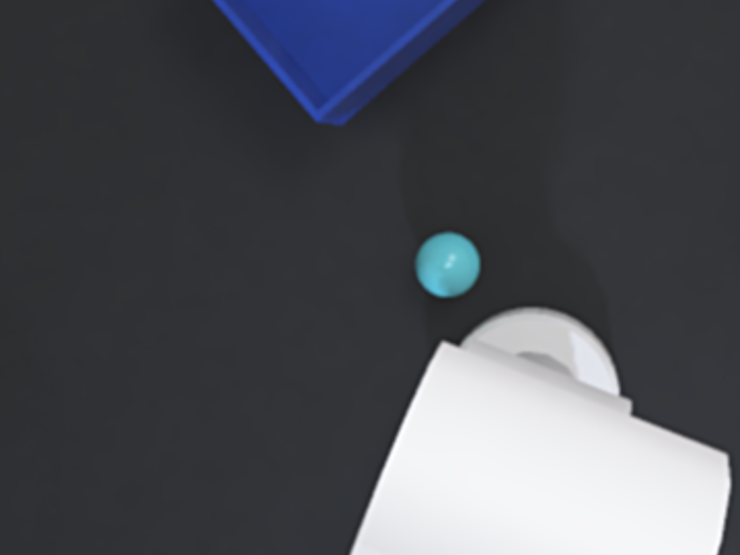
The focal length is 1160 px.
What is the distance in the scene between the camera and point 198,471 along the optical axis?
879 mm

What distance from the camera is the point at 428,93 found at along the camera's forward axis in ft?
2.69

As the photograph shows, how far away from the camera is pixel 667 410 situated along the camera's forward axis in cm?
81.3

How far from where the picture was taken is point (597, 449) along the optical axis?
35.7 centimetres

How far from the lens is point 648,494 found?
34.8 centimetres
